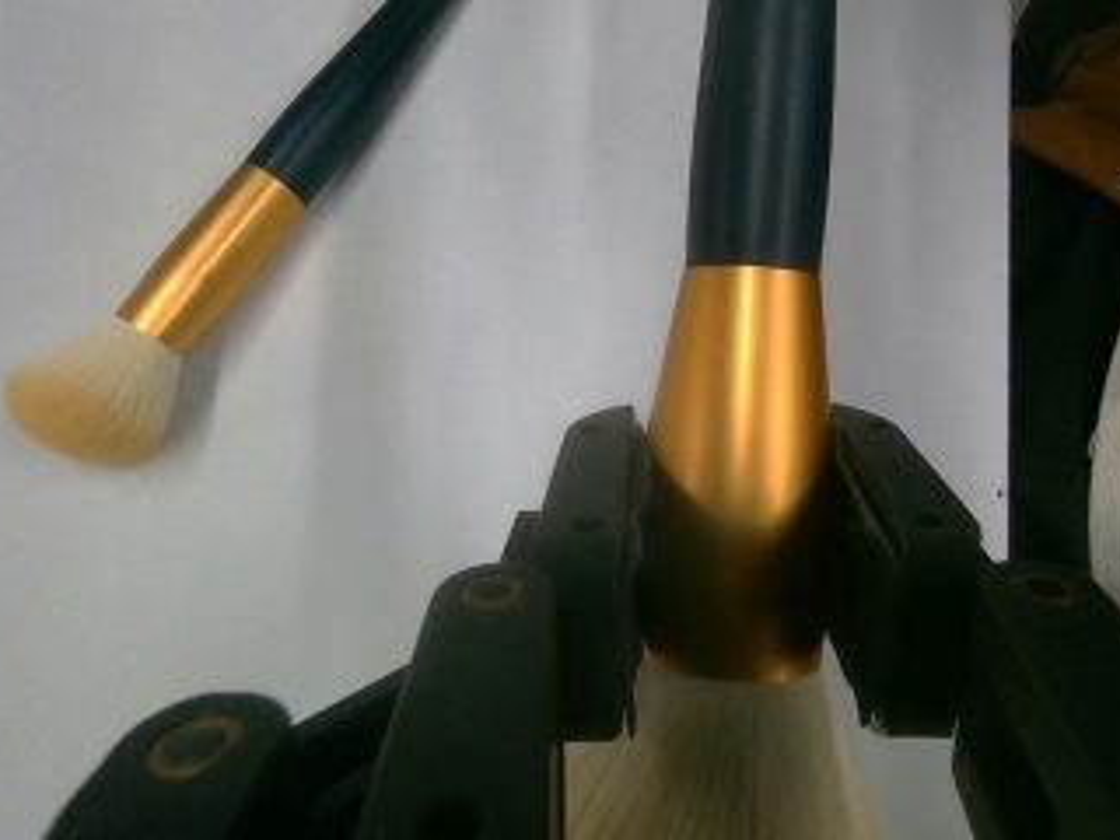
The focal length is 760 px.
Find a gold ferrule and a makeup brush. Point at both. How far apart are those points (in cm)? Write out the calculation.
Gold ferrule: pixel (194, 285), depth ≈ 16.8 cm
Makeup brush: pixel (89, 393), depth ≈ 15.6 cm
Difference across the image ≈ 2.9 cm
Depth difference = 16.8 - 15.6 = 1.2 cm
Straight-line distance = √(difference across the image² + depth difference²) = √(2.9² + 1.2²) = 3.1 cm
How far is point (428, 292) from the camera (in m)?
0.19
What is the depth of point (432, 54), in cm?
20.4
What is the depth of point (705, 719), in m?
0.08
